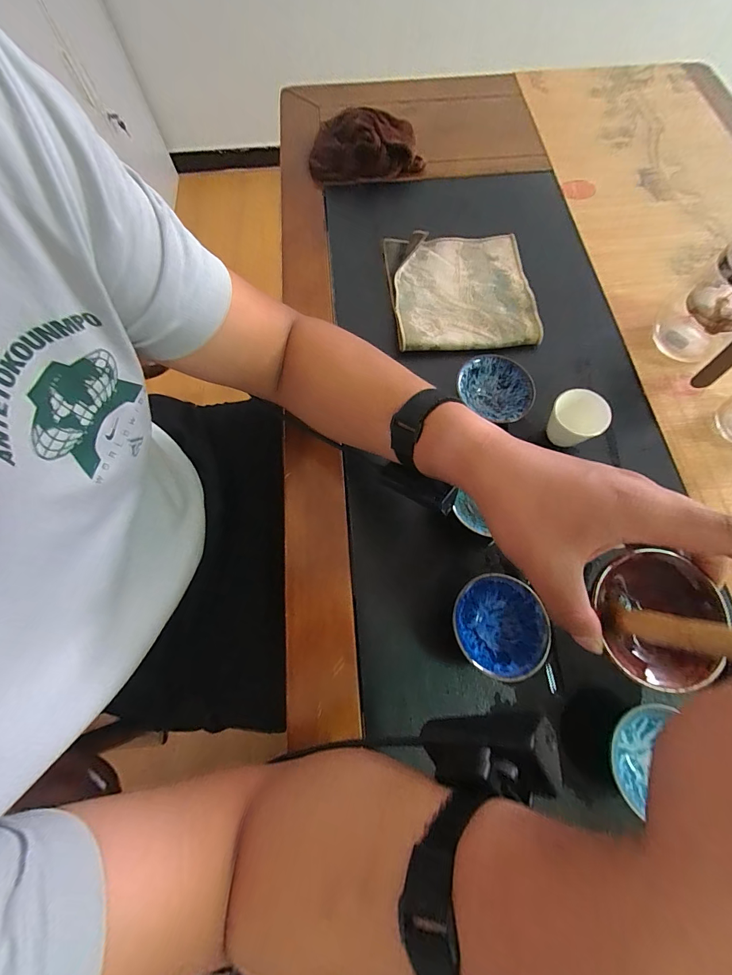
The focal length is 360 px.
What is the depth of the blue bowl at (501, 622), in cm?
32.9
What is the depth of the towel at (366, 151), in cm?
53.8
